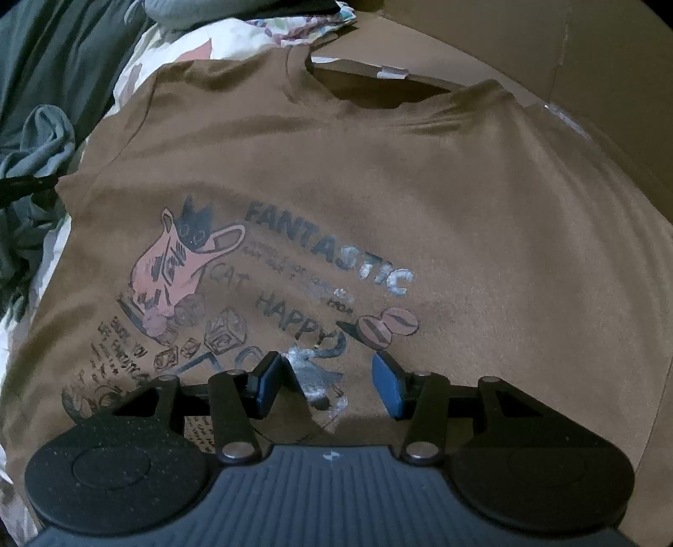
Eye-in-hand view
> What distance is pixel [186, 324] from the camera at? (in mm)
197 mm.
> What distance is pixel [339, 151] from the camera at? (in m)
0.204 m.
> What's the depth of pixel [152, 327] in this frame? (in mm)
206 mm.
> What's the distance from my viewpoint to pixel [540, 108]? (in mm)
216 mm.
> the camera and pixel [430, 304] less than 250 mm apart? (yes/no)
Yes.
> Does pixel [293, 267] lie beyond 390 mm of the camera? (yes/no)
No.
